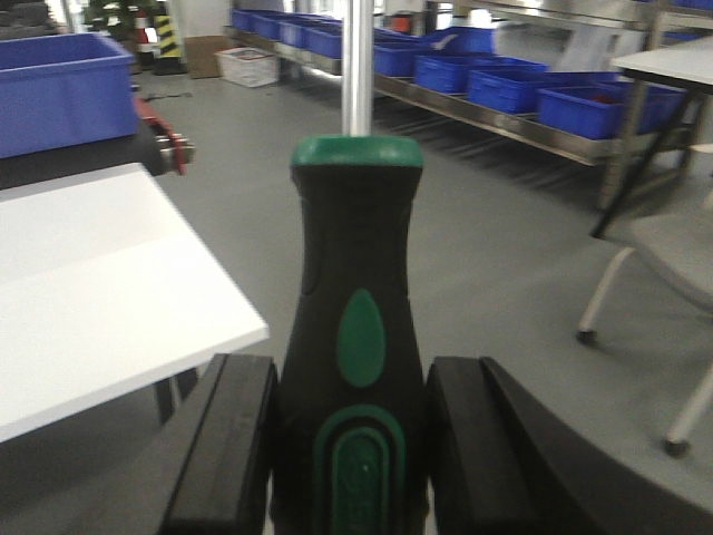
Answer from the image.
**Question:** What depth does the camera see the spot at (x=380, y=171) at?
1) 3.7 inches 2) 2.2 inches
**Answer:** 1

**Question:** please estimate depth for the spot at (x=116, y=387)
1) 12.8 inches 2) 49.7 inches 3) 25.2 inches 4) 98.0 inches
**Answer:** 3

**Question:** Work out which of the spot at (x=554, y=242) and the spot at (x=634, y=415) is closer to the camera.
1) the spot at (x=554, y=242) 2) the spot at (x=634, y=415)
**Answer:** 2

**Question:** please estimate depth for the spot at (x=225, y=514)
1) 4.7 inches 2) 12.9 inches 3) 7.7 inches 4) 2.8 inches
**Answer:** 4

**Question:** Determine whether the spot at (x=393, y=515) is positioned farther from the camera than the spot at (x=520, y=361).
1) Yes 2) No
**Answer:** 2

